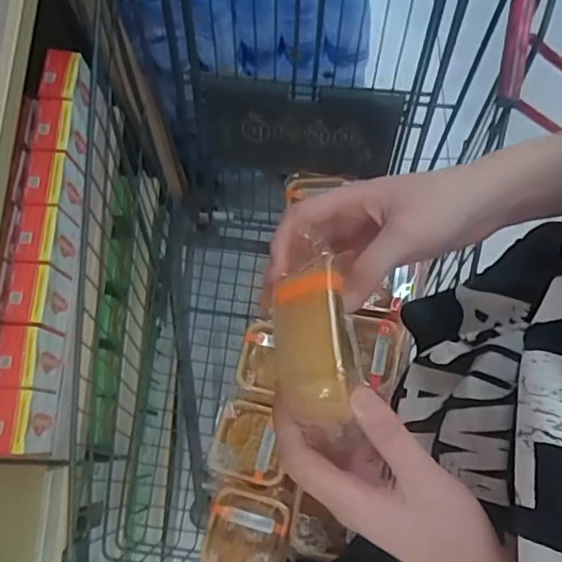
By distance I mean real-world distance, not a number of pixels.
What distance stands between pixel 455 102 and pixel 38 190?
1.664 feet

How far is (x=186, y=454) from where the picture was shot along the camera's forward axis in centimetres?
87.6

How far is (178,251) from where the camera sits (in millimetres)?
968

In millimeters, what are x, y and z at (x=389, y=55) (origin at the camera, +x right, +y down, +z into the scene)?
(128, -265, 679)

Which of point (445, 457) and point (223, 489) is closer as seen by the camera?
point (445, 457)

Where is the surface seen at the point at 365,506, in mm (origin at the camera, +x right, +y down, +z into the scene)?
(44, 116, 298)

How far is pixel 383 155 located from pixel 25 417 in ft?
1.828

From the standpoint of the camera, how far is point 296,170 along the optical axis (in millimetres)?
836

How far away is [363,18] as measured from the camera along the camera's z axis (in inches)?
33.85

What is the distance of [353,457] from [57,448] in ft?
1.404

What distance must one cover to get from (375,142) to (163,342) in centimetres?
44.5

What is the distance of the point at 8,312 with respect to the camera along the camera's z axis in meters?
0.616

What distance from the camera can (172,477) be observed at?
2.824ft

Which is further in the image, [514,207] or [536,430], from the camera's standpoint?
[514,207]

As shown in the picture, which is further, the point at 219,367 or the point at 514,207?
the point at 219,367

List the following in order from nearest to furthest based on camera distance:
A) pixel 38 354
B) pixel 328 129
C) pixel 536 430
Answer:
pixel 536 430, pixel 38 354, pixel 328 129

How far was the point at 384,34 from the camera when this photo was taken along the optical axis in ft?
2.153

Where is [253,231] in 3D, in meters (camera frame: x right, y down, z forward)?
(-0.047, -0.085, 0.985)

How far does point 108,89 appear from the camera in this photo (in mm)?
666

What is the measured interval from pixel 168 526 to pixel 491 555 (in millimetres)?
648

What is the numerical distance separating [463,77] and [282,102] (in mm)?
223

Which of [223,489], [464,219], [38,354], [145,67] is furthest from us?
[145,67]

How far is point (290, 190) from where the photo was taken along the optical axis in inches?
33.00
